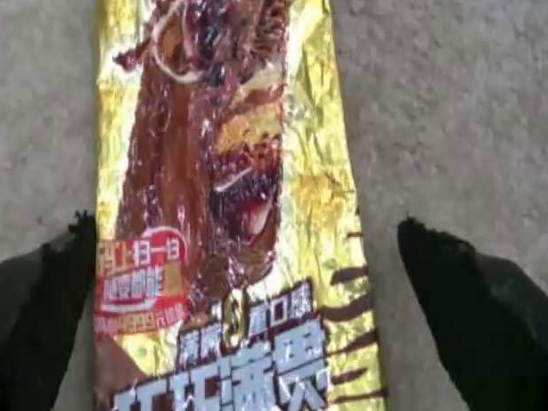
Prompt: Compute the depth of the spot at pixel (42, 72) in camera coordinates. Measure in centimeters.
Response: The range from the camera to the spot at pixel (42, 72) is 13 cm.

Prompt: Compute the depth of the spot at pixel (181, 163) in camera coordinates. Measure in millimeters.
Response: Measured from the camera, the spot at pixel (181, 163) is 134 mm away.

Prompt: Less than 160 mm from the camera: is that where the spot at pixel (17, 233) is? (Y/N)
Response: Y.

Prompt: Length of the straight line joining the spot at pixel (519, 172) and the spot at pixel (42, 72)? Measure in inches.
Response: The spot at pixel (42, 72) lies at a distance from the spot at pixel (519, 172) of about 6 in.

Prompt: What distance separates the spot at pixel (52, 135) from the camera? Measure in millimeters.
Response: The distance from the camera to the spot at pixel (52, 135) is 131 mm.

